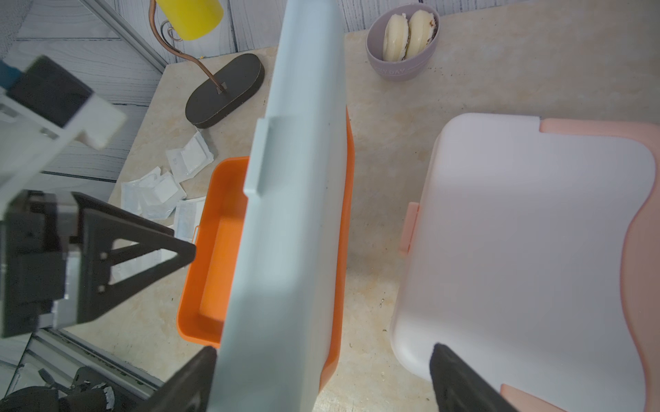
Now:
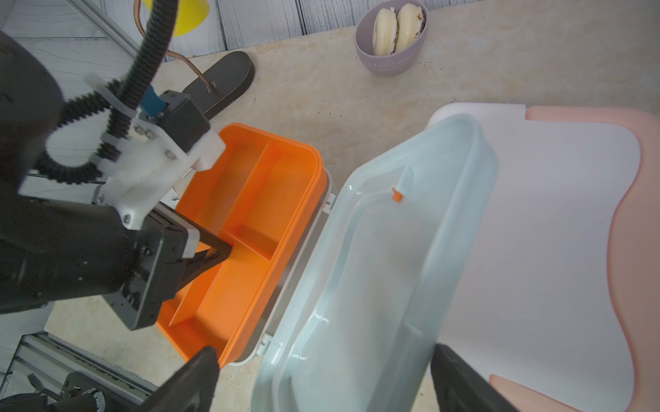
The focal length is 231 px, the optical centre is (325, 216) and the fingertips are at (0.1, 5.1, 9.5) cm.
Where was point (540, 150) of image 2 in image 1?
[554, 163]
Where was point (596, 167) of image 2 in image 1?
[611, 181]
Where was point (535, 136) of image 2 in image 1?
[549, 149]
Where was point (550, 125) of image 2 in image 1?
[564, 138]
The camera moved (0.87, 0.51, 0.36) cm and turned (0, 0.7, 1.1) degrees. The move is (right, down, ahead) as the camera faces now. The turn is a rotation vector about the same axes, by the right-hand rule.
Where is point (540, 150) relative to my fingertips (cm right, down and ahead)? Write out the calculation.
In image 1: (554, 163)
Lens distortion: small
With the camera's turn undone = (554, 163) rotated by (0, -0.7, -1.1) degrees = (547, 159)
Parallax in y = 159 - 150 = 9 px, too small to triangulate
Depth ~ 16.4 cm
Right of the camera ~ 15.2 cm
Down from the camera ~ -4.4 cm
Offset = (right, down, depth) - fingertips = (15.2, -4.4, 16.4) - (0.1, 5.1, 9.5) = (15.1, -9.5, 6.9) cm
Would the fingertips close on that exact spot? no
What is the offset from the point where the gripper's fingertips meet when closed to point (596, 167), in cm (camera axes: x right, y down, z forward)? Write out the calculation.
In image 1: (611, 181)
Lens distortion: small, but non-square pixels can throw off triangulation
Depth ~ 15.1 cm
Right of the camera ~ 17.7 cm
Down from the camera ~ -3.0 cm
Offset = (right, down, depth) - fingertips = (17.7, -3.0, 15.1) - (0.1, 5.1, 9.5) = (17.6, -8.1, 5.6) cm
Would the fingertips close on that exact spot? no
